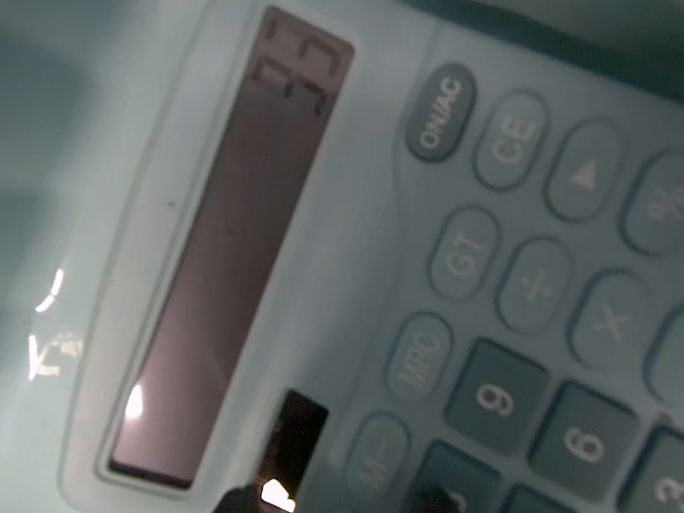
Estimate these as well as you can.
Would the light blue calculator at (605, 278) be more than 6 centimeters from the camera in this shot? True or false?
Answer: True.
What is the depth value of the point at (539, 267)? (in cm) Tell me briefly.
Answer: Seen from the camera, the point at (539, 267) lies at a depth of 8.9 centimeters.
how far away is the point at (331, 463) from the camera in this shot
(in cm) Tell me briefly.
Answer: Looking through the camera, the point at (331, 463) is about 10.1 centimeters away.
